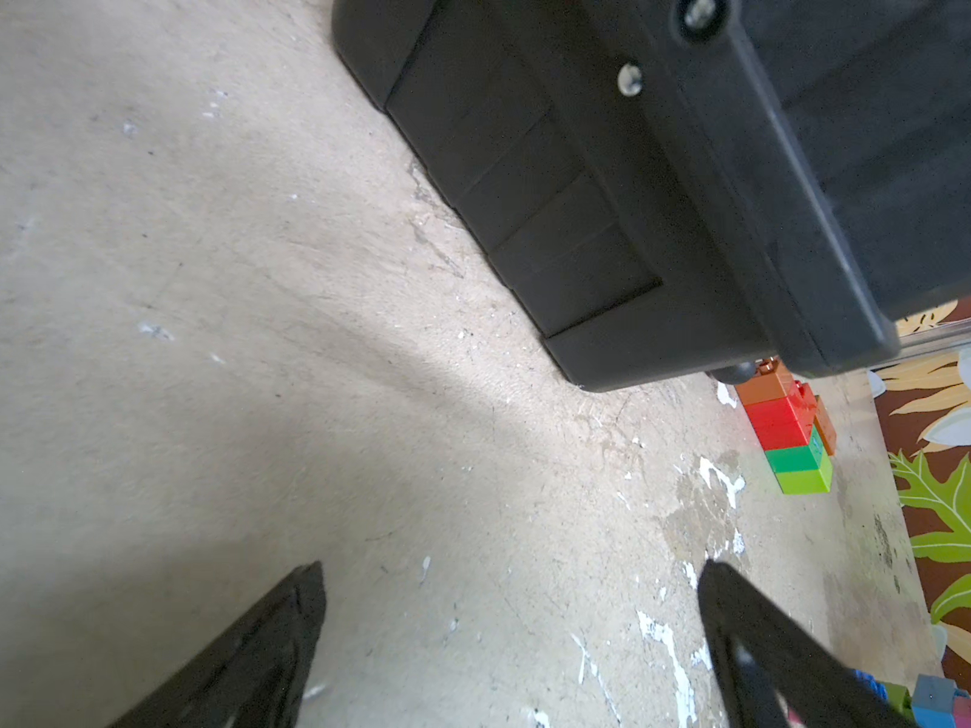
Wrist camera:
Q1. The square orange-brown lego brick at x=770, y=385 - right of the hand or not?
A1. yes

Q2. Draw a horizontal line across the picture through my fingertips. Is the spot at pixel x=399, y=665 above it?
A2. no

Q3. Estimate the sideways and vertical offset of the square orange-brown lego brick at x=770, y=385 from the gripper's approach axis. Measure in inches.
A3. right by 7.5 inches; down by 2.6 inches

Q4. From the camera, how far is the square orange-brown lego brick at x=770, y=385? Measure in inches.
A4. 12.0 inches

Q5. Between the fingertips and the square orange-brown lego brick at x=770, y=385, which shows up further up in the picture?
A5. the square orange-brown lego brick at x=770, y=385

